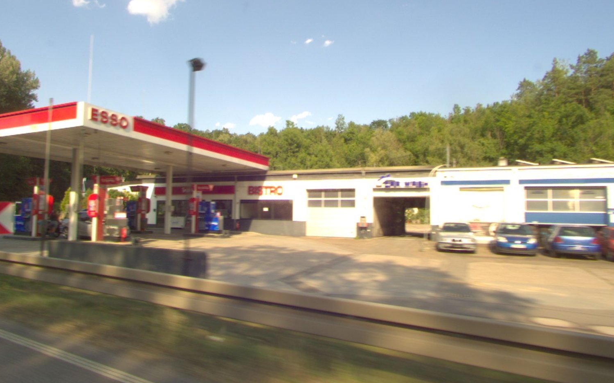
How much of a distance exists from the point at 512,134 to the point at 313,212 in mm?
61848

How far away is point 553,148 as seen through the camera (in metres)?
66.3

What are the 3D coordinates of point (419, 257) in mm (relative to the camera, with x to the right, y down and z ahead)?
(4984, 2801, 18265)

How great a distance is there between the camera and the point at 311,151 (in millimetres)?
77091

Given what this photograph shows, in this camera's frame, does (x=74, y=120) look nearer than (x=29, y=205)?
Yes

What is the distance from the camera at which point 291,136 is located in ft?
236

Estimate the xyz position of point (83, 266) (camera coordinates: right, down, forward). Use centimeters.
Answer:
(-588, 189, 1022)

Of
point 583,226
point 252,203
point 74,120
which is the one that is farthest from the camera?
point 252,203

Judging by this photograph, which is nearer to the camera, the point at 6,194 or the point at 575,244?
the point at 575,244

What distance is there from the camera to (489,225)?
23.4 m

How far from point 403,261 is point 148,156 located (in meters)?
15.8

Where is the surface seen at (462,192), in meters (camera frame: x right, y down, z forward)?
(9.11, 0.03, 24.26)

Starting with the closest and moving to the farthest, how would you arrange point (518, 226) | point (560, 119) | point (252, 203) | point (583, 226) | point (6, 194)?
1. point (518, 226)
2. point (583, 226)
3. point (252, 203)
4. point (560, 119)
5. point (6, 194)

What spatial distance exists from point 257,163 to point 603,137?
7006 cm

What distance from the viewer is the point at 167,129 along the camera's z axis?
19.2 m

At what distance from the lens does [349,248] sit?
21.2 metres

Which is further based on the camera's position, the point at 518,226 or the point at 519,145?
the point at 519,145

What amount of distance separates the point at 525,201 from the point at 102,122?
71.6ft

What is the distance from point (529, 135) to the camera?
6907 centimetres

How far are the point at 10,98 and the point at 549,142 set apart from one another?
92.5 meters

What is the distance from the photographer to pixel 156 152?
72.6 ft

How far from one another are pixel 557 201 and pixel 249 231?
747 inches

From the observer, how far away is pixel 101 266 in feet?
32.9
